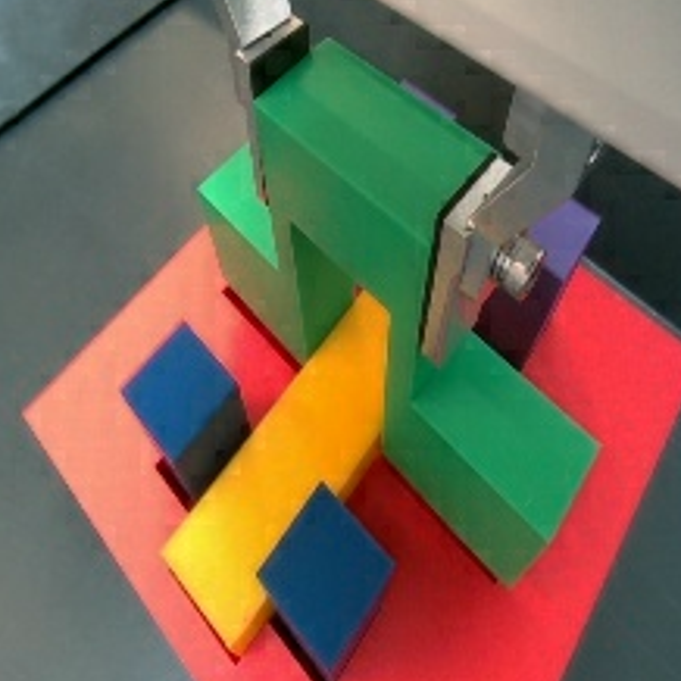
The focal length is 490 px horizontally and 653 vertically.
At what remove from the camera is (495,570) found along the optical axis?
0.577 feet

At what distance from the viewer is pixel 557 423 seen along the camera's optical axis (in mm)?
153

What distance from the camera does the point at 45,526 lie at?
257 millimetres

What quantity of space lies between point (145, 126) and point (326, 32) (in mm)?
158

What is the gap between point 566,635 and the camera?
0.187 m

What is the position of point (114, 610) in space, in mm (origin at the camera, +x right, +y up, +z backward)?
(-114, -102, -241)

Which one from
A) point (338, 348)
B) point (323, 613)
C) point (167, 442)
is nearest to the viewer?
point (323, 613)

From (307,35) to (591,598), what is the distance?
0.615 feet

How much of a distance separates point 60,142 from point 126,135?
0.050 meters

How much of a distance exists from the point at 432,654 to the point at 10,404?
0.853 ft

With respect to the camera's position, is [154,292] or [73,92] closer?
[154,292]

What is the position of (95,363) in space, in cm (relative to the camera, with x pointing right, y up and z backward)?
(-11.9, -0.9, -23.4)

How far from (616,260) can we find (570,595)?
0.183 m

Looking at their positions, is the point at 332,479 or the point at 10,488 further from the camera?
the point at 10,488

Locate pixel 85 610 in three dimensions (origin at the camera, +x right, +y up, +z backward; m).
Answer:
(-0.129, -0.103, -0.241)

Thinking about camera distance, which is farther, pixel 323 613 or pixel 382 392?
pixel 382 392

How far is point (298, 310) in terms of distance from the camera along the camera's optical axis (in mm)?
189

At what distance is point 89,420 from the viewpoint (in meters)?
0.222

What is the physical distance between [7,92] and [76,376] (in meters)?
0.250

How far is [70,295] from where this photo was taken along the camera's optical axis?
31.5 cm

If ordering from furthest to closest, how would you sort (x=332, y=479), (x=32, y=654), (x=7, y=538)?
(x=7, y=538)
(x=32, y=654)
(x=332, y=479)

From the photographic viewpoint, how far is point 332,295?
19.9cm

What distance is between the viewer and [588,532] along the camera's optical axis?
20.3 centimetres
